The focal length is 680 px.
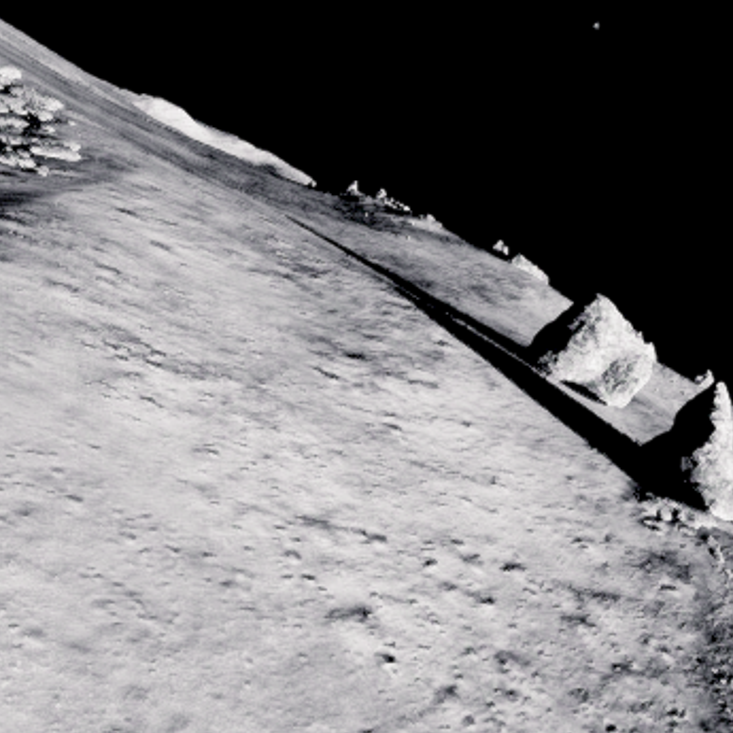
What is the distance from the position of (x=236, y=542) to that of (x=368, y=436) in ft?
32.2

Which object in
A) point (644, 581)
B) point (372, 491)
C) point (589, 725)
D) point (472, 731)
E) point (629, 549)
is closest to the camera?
point (472, 731)

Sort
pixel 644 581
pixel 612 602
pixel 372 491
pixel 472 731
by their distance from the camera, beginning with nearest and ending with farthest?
pixel 472 731
pixel 372 491
pixel 612 602
pixel 644 581

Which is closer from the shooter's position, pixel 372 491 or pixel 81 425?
pixel 81 425

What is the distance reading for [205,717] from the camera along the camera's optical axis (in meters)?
11.7

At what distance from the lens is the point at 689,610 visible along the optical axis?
26604 mm

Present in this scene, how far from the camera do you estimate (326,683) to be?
1434 centimetres

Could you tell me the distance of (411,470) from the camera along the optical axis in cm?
2505

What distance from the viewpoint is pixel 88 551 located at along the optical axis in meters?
13.0

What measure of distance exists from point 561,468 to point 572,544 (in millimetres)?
6252

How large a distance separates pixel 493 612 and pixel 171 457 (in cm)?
1075

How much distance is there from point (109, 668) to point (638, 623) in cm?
1944

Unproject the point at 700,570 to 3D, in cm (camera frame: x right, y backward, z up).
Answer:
(1428, -3001, -889)

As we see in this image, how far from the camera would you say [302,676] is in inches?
555

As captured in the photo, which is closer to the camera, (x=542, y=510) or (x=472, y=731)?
(x=472, y=731)

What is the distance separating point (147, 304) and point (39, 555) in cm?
1269

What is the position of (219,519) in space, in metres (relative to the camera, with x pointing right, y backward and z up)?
(-3.67, -16.52, -3.84)

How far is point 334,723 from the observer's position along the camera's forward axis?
532 inches

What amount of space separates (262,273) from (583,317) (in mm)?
23728

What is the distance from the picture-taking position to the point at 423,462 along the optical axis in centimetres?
2618

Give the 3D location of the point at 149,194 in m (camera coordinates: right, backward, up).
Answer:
(-11.11, -34.33, 8.67)

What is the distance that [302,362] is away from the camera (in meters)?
27.3

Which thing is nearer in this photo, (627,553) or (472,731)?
(472,731)
